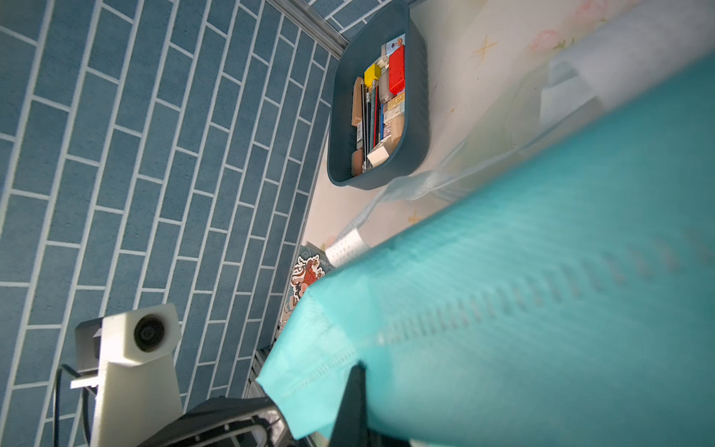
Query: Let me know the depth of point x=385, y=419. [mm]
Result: about 69 mm
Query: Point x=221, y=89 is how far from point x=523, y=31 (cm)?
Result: about 49.6 cm
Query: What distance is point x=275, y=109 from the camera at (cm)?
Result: about 55.1 cm
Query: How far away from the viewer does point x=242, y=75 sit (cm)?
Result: about 49.9 cm
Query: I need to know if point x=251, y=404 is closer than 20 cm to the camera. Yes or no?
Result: yes
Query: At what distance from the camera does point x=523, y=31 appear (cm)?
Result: about 28.8 cm
